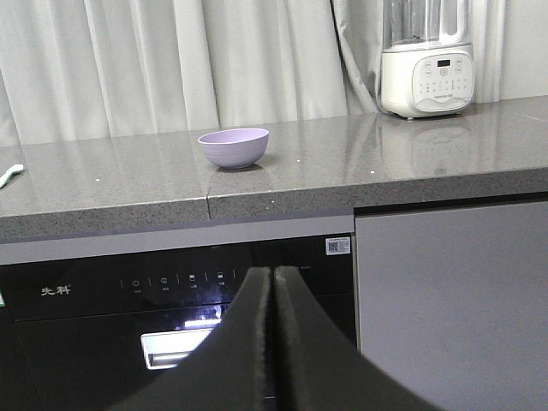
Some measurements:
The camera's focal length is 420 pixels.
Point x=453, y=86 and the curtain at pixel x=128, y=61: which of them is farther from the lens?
curtain at pixel x=128, y=61
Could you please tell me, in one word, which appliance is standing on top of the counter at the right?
Blender
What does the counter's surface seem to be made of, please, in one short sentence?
It seems to be made of polished, speckled stone.
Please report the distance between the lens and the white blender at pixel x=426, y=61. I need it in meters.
1.00
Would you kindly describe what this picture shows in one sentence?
A kitchen counter holds a light purple bowl and a white blender in front of a pale curtain, with a black built-in appliance and grey panels below, and a dark gripper reaching in from the bottom.
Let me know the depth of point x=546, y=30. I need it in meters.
1.17
